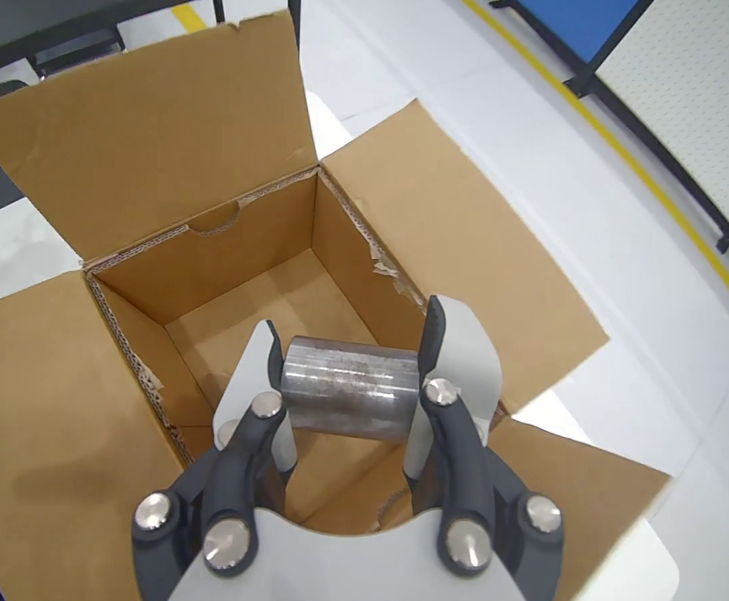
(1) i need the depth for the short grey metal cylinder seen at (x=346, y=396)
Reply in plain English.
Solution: From the viewpoint of this photo, the short grey metal cylinder seen at (x=346, y=396) is 10.8 cm away.
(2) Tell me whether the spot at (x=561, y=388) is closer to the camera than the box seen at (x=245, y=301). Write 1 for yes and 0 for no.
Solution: 0
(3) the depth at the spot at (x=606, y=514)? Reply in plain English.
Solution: The range from the camera to the spot at (x=606, y=514) is 16.1 cm.
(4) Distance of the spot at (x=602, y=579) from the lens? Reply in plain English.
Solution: The picture puts the spot at (x=602, y=579) at a depth of 38.6 cm.
